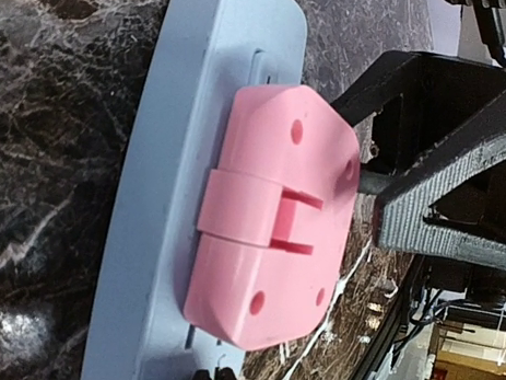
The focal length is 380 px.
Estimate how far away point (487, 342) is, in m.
3.659
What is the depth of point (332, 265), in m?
0.108
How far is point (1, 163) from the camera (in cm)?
7.9
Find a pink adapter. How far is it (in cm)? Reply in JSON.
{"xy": [277, 209], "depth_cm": 8.7}
